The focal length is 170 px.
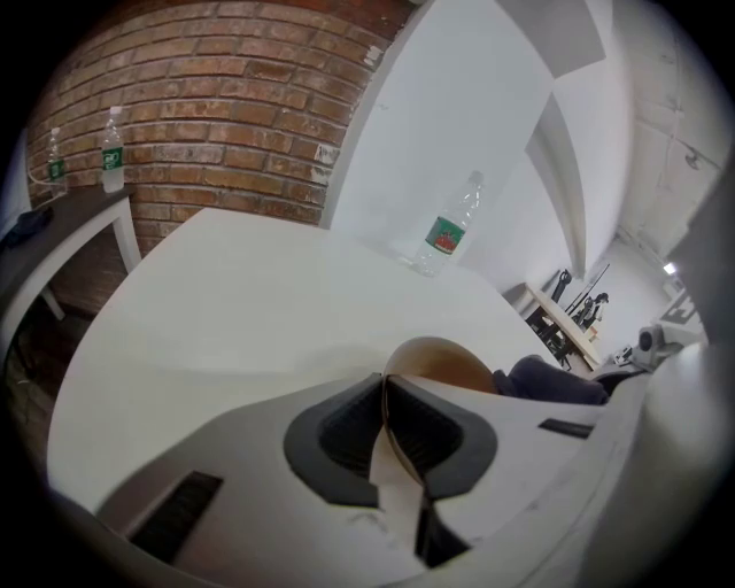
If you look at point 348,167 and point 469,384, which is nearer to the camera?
point 469,384

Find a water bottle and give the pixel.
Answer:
(449, 229)

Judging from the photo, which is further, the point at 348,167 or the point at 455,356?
the point at 348,167

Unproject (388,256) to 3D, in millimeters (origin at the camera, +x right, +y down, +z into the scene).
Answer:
(26, -71, 353)

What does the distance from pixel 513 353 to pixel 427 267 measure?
0.241 m

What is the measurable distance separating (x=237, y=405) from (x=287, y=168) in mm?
496

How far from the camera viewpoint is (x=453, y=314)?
0.283 meters

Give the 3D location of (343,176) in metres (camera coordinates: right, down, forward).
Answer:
(-0.062, -0.220, 0.294)

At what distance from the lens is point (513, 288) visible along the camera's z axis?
1.219 metres

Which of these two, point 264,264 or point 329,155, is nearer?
point 264,264

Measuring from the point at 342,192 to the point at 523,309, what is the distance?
2015 millimetres

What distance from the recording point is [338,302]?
0.640ft

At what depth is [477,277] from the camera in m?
0.512

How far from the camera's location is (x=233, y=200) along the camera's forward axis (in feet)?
1.159

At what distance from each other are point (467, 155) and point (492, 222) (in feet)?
1.647

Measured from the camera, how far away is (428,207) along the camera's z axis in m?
0.363

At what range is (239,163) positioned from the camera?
0.995 feet

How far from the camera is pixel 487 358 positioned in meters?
0.227
